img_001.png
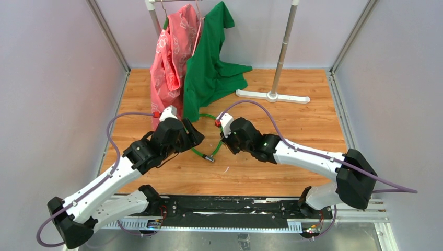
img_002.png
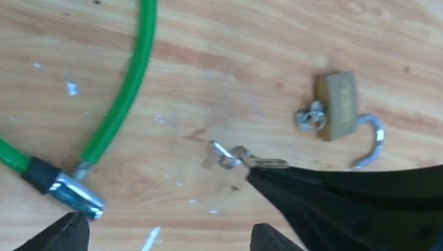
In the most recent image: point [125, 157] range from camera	34 centimeters
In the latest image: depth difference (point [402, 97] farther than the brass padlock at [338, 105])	11 centimeters
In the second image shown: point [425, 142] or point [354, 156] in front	Point [354, 156]
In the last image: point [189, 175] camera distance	38 centimeters
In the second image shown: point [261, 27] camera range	43 centimeters
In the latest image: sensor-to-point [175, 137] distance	37 centimeters
